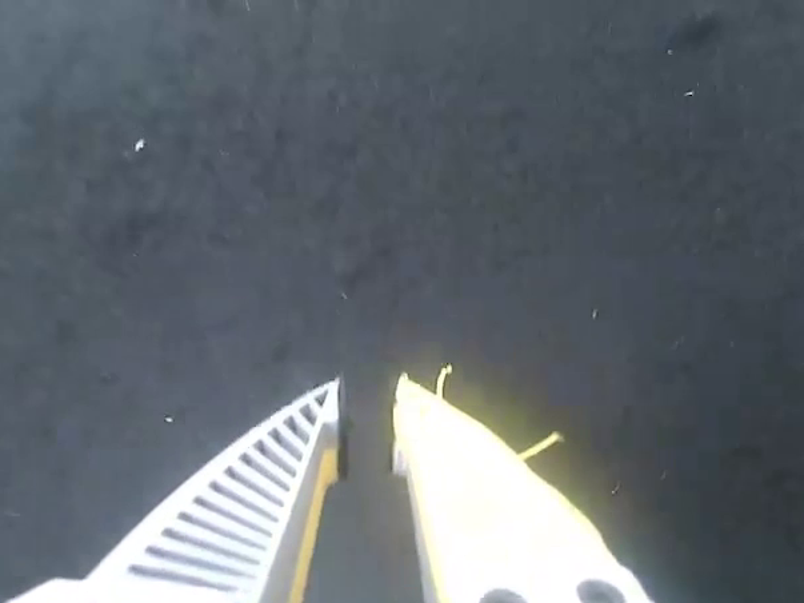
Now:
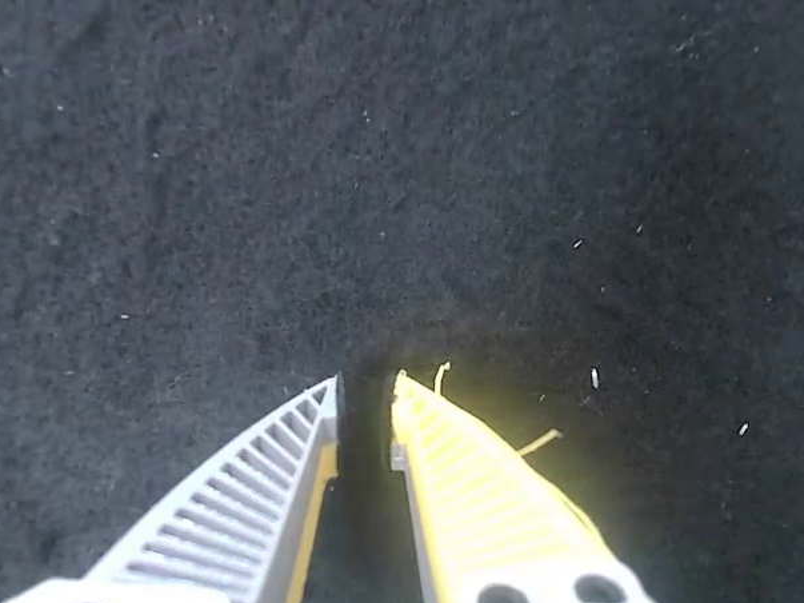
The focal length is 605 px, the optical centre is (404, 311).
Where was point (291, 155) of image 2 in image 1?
hidden
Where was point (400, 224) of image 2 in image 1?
hidden
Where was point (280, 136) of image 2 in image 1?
hidden
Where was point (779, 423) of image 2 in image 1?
out of view
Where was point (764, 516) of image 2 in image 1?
out of view
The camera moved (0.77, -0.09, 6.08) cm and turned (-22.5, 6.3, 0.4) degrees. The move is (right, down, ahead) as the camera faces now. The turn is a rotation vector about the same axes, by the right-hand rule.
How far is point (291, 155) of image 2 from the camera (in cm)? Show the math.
In image 1: hidden, so can't triangulate
Estimated depth ≈ 13.8 cm
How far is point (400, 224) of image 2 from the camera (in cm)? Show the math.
In image 1: hidden, so can't triangulate
Estimated depth ≈ 13.9 cm
